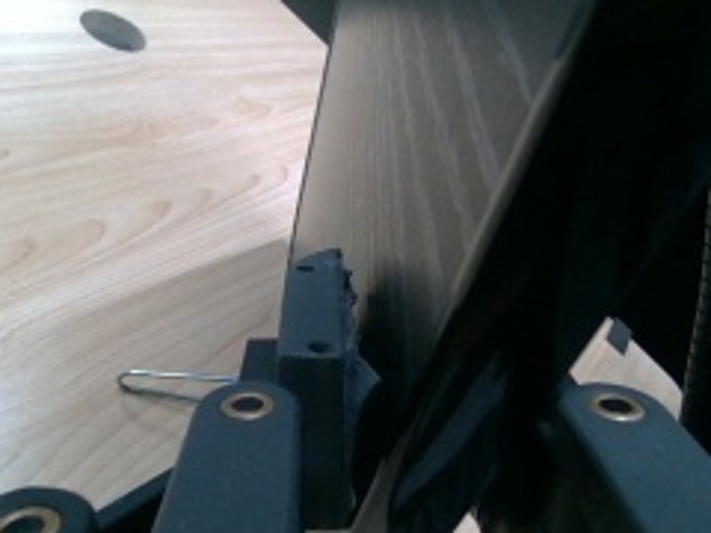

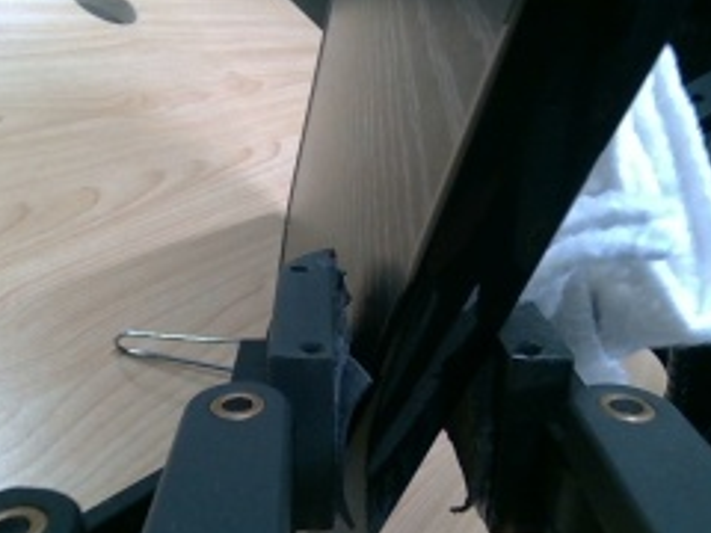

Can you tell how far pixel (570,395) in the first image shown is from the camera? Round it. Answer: 8 centimetres
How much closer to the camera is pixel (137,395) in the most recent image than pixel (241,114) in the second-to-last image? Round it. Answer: 22 centimetres
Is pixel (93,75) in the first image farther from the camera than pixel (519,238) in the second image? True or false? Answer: True
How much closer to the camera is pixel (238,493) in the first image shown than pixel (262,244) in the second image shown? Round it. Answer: 33 centimetres
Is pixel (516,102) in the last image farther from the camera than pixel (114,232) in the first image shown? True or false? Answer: False
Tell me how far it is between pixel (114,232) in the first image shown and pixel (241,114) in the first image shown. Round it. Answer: 18 centimetres
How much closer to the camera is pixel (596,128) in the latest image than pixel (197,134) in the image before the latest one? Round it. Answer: 39 centimetres
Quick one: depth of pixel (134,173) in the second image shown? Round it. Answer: 37 centimetres
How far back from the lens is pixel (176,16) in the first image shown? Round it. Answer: 55 centimetres
